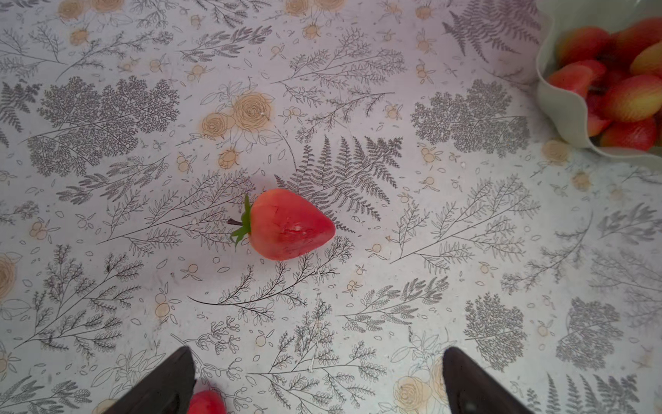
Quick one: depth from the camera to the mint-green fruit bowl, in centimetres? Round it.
25
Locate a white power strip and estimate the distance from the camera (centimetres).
not in view
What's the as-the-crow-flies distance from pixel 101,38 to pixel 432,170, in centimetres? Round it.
39
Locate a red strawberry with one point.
289,224
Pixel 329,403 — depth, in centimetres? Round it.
22
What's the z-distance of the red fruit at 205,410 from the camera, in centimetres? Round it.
19
